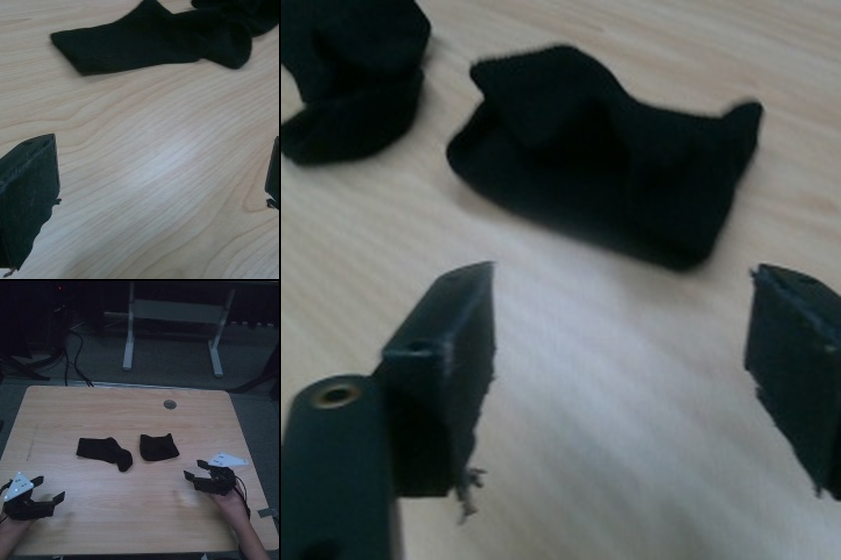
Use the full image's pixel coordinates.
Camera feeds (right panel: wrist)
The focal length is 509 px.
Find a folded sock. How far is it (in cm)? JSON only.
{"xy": [608, 164], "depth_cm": 19.4}
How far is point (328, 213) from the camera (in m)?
0.211
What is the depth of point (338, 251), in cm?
19.8
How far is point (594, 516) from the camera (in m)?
0.137
